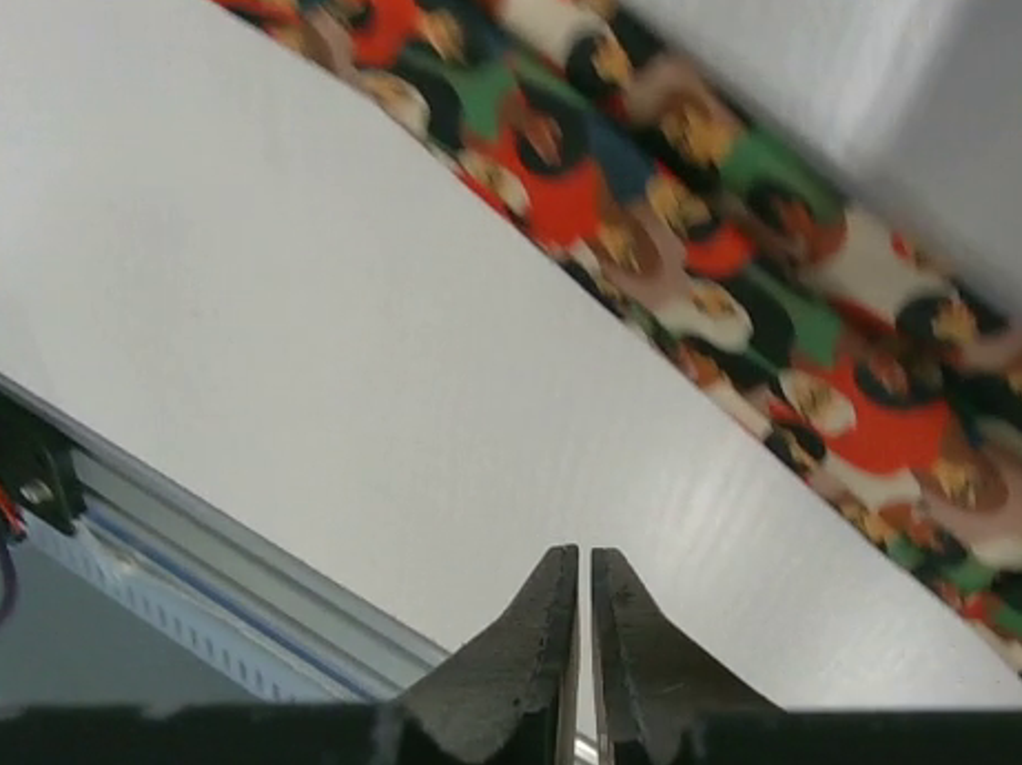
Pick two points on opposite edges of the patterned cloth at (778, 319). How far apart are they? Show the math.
Physical span ~ 5.6 cm
Edges: (713, 398), (868, 213)
Span in the image = sqrt((868 - 713)**2 + (398 - 213)**2) = 241 px
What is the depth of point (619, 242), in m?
0.189
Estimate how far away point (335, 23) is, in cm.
18.3
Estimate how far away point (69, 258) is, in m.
0.317
